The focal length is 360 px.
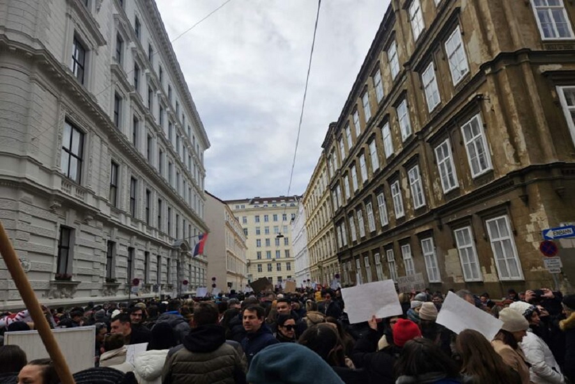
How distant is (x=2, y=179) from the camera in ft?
36.3

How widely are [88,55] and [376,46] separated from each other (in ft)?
51.1

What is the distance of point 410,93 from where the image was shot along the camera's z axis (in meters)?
17.3

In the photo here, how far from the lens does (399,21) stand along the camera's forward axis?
18422 mm

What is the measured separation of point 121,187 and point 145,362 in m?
18.3

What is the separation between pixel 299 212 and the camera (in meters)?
66.7

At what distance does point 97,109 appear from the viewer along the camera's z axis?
16.8 meters

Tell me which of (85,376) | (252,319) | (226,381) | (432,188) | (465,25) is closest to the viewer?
(85,376)

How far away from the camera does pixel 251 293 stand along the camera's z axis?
1611cm

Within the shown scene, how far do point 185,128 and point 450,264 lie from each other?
3272 centimetres

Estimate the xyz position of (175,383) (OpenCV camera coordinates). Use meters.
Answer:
(-0.96, 1.63, 3.12)

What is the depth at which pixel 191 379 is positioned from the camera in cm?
311

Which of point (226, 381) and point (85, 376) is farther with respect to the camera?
point (226, 381)

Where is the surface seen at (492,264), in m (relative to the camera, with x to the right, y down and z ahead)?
(6.75, 2.37, 12.03)

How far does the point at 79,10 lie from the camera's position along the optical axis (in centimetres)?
1606

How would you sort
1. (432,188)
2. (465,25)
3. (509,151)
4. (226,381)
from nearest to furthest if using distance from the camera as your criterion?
(226,381) < (509,151) < (465,25) < (432,188)

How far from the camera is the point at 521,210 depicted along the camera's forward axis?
10.6 meters

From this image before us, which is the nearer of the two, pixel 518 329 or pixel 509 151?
pixel 518 329

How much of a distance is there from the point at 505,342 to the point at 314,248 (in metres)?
49.0

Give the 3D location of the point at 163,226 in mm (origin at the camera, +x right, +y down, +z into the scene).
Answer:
(-9632, 2663, 28438)

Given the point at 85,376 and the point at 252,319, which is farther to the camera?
the point at 252,319

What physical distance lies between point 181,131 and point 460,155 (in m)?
29.4

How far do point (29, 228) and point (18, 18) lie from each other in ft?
23.8
